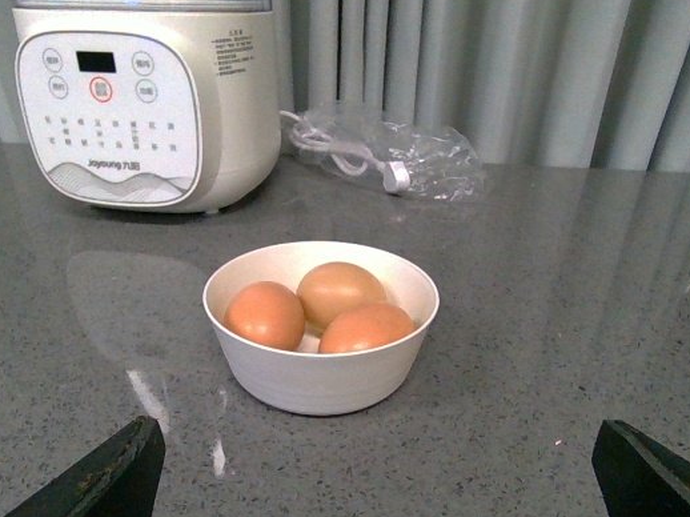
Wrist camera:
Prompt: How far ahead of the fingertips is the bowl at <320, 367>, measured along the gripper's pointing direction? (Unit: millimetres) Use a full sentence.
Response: In the gripper's forward direction, the gap from the tips to the bowl at <320, 367> measures 109 mm.

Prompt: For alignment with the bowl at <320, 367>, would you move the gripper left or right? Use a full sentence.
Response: Relative to my fingers, the bowl at <320, 367> is on my left.

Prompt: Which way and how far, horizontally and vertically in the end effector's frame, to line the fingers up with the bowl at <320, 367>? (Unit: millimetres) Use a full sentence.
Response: Aligning the claw with the bowl at <320, 367> in gripper coordinates takes 11 mm left and 63 mm down.

